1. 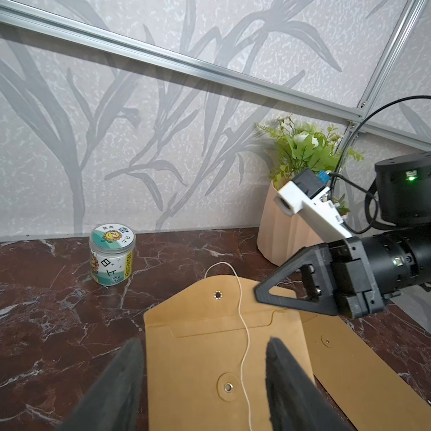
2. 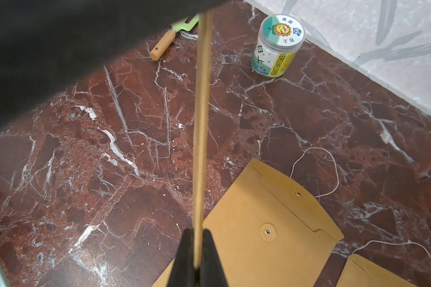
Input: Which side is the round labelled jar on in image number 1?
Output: left
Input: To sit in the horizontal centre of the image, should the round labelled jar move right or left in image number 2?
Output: left
